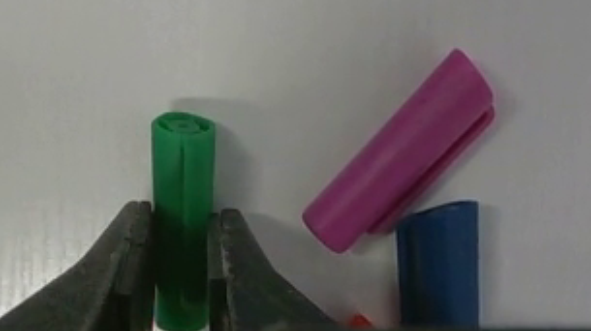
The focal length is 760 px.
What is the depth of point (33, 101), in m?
0.154
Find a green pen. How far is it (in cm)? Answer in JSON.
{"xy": [183, 136], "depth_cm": 13.8}
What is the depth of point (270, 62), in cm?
14.5
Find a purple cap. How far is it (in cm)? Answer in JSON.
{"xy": [448, 111], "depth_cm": 13.3}
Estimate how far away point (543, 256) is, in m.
0.142
